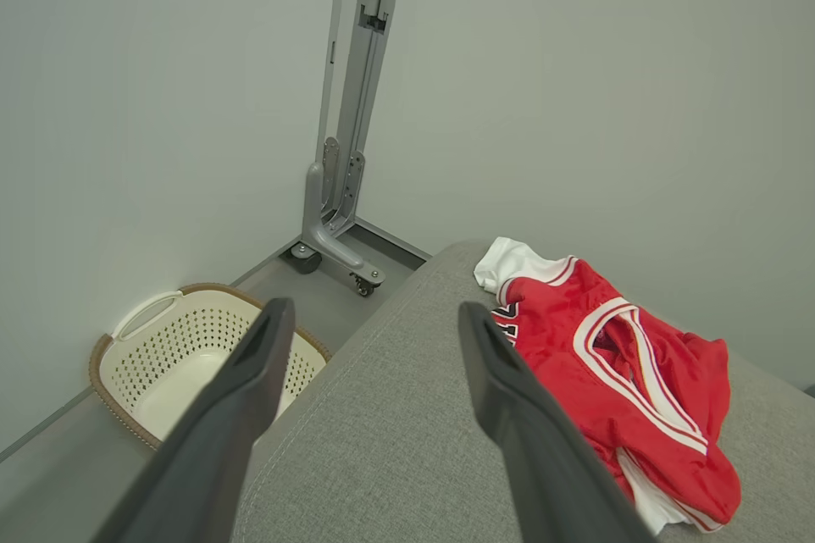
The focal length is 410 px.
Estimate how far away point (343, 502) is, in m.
0.267
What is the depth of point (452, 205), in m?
0.788
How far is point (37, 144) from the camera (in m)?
0.357
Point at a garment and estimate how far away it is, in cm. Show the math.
Pixel: (634, 381)
Opposite edges: (554, 260), (739, 505)
Span in the image = √((739 − 554)² + (505 − 260)²) = 307 px
Physical span ≈ 25.0 cm
Distance = focal length × physical span / span in the image = 410 × 25.0 / 307 = 33.4 cm
